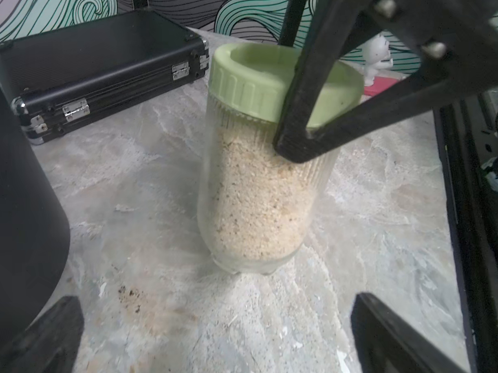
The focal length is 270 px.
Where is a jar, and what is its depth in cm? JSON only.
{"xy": [260, 192], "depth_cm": 14.8}
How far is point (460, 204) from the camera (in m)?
0.313
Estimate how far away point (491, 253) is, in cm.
26.8
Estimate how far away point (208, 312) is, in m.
0.231
